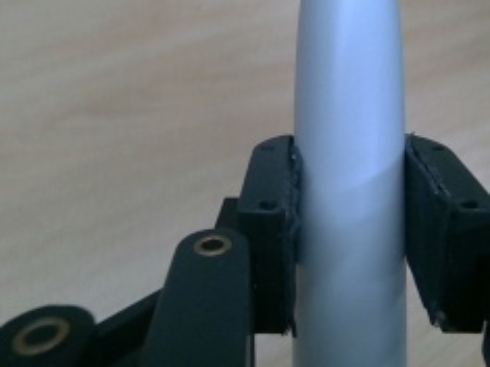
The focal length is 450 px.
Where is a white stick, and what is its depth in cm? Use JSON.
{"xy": [351, 351], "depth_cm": 9.0}
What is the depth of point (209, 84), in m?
0.275
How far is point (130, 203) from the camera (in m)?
0.232
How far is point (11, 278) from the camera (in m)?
0.207
